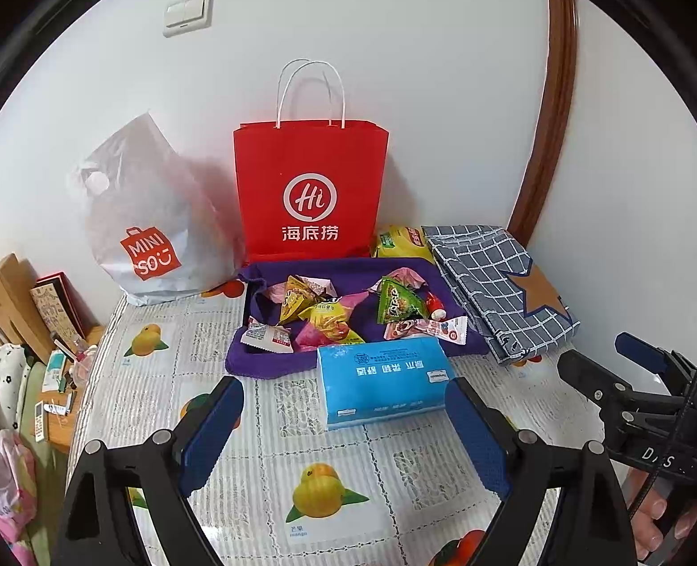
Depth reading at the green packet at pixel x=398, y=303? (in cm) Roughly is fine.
39 centimeters.
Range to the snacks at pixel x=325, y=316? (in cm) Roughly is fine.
34 centimeters.
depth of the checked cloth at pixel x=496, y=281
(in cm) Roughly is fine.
51 centimeters.
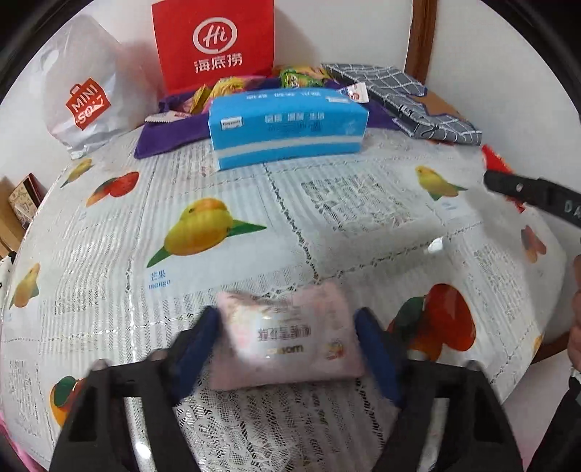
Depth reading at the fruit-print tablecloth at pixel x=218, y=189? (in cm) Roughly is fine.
19 centimeters.
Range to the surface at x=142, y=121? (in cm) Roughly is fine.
33 centimeters.
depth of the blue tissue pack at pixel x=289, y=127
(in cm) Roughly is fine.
18 centimeters.
